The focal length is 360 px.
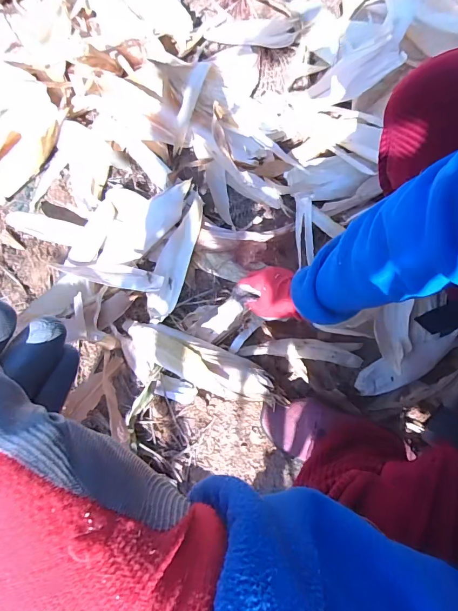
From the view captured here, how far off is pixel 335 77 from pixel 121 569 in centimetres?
77.3

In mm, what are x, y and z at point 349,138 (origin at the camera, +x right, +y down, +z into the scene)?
(230, -318, 683)

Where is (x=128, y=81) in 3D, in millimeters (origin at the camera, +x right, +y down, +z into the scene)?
(-216, -481, 768)

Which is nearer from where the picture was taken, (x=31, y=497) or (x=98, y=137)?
(x=31, y=497)

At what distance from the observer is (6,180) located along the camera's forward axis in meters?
0.831

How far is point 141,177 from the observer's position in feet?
2.573

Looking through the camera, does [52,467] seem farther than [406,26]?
No

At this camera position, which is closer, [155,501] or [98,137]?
[155,501]

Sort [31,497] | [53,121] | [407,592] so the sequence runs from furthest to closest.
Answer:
[53,121], [407,592], [31,497]

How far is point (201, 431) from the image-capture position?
2.090 ft

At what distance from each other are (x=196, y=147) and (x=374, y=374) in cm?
58.5

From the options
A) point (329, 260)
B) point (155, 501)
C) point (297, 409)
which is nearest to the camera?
point (155, 501)

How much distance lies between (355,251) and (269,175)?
386 millimetres

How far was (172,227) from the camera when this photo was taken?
2.304ft

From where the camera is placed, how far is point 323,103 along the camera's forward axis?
69.6cm

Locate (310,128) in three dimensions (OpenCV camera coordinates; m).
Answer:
(0.167, -0.360, 0.728)

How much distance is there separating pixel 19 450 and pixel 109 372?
0.593 meters

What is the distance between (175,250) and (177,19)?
0.595 meters

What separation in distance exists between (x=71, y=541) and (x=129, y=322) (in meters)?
0.611

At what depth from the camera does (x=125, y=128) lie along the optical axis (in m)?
0.747

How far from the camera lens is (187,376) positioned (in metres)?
0.612

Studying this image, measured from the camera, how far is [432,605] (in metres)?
0.151

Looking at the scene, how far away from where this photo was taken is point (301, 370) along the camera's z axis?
62.9 centimetres
